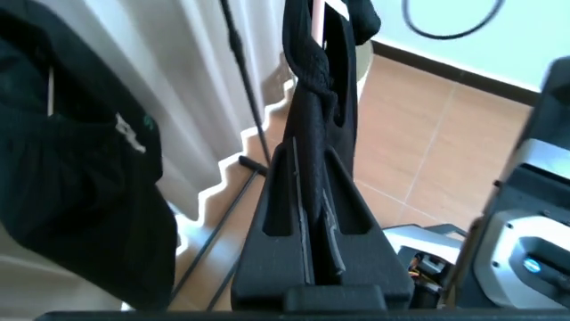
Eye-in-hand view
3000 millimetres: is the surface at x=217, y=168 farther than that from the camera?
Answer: no
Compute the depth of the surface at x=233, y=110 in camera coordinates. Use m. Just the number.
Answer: 1.330
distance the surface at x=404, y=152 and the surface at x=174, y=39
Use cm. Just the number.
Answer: 114.7
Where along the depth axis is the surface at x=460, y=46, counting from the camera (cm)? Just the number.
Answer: 145.6
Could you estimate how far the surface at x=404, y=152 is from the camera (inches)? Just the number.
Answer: 56.8
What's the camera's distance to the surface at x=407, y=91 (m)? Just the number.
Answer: 1.615
